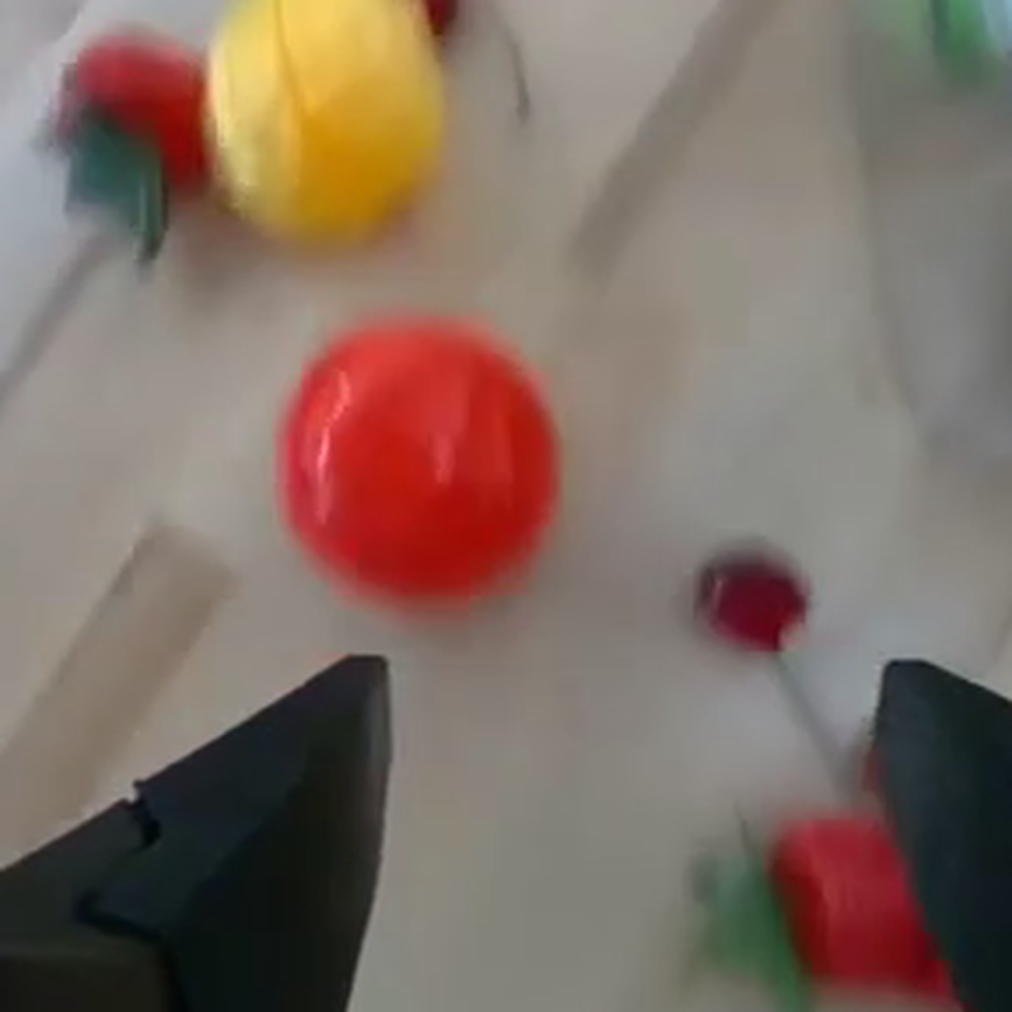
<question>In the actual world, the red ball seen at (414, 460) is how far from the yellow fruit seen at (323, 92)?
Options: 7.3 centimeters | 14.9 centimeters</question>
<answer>7.3 centimeters</answer>
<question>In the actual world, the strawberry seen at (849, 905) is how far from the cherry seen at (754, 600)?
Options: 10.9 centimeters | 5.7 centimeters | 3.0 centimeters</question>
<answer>5.7 centimeters</answer>
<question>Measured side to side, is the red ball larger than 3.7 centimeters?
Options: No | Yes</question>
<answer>Yes</answer>
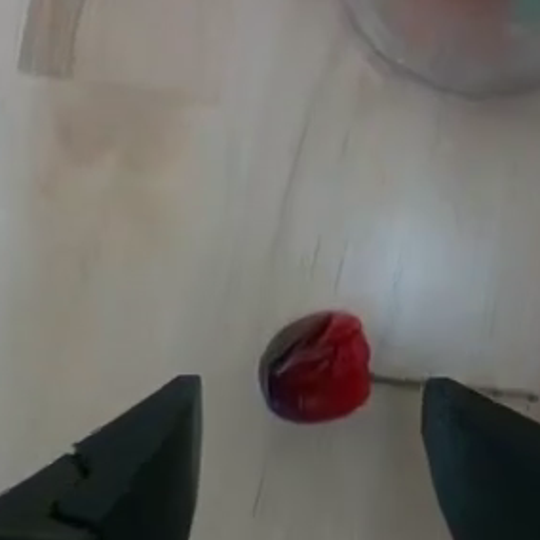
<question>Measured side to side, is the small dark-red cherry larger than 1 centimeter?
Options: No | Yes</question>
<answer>Yes</answer>
